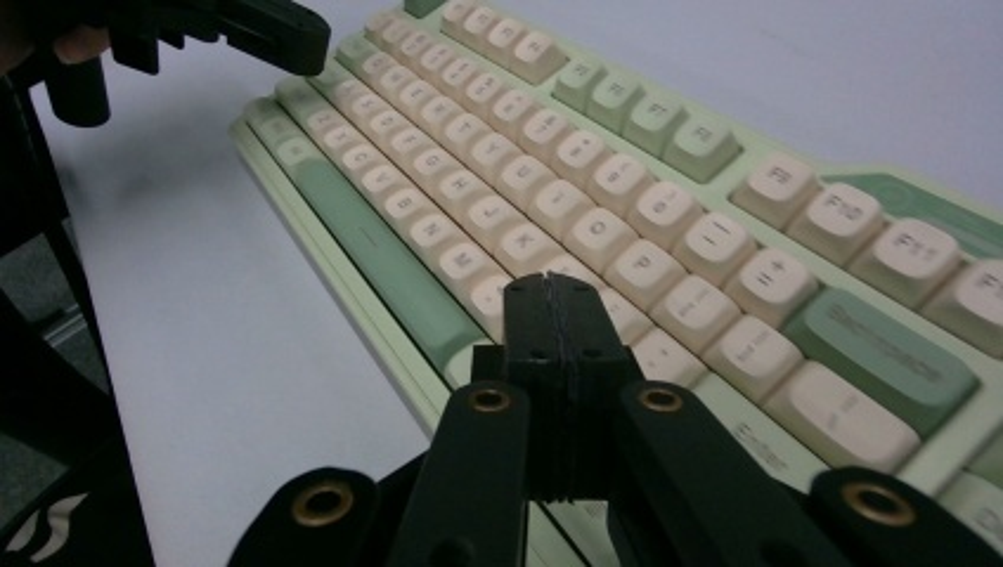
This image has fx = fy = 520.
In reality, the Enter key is 1.7 centimeters wide.
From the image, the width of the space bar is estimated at 1.6 centimeters.
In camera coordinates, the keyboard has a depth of 19.2 centimeters.
